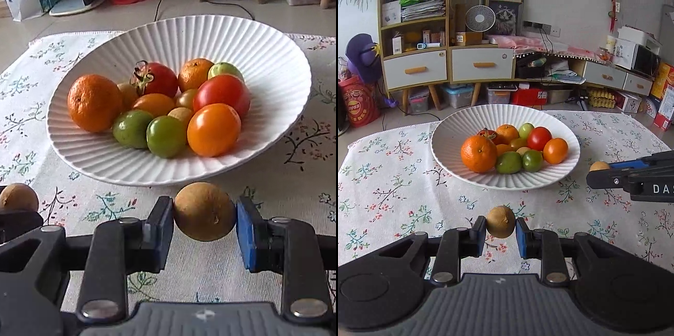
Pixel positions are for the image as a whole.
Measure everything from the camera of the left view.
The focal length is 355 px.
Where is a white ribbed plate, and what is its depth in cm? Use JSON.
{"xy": [273, 53], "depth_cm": 29.3}
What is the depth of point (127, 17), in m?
1.258
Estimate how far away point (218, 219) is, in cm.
13.0
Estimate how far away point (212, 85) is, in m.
0.239
